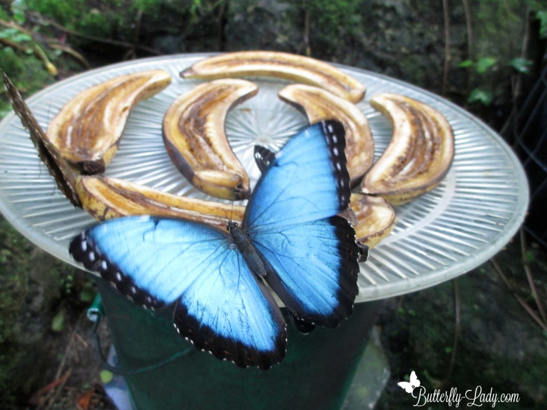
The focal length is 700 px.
the ripe banana near [279, 69] depth (from camera) (centimetres)	61.6
the point at [425, 140] vs the point at [265, 298] depth delta (centimetres)	11.9
viewer distance to the point at [148, 206] (centimetres)	44.1
the point at [323, 195] z distance from camera (centimetres)	42.1
